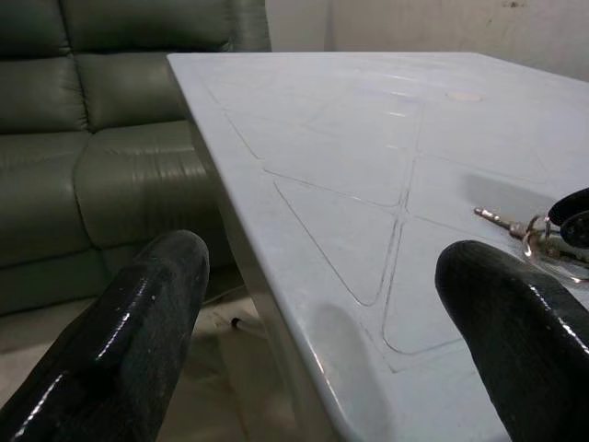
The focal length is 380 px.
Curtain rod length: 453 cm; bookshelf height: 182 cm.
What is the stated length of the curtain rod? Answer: The curtain rod is 453 cm long.
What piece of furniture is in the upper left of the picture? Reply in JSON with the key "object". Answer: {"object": "sofa"}
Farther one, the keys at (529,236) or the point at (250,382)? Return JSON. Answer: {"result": "point at (250,382)"}
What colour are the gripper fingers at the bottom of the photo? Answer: The gripper fingers are black.
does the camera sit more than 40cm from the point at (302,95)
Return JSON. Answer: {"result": true}
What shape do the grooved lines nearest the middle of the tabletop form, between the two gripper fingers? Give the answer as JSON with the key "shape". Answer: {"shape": "triangle"}
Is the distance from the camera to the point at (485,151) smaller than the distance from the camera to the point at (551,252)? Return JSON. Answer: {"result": false}
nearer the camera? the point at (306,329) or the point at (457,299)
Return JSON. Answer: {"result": "point at (457,299)"}
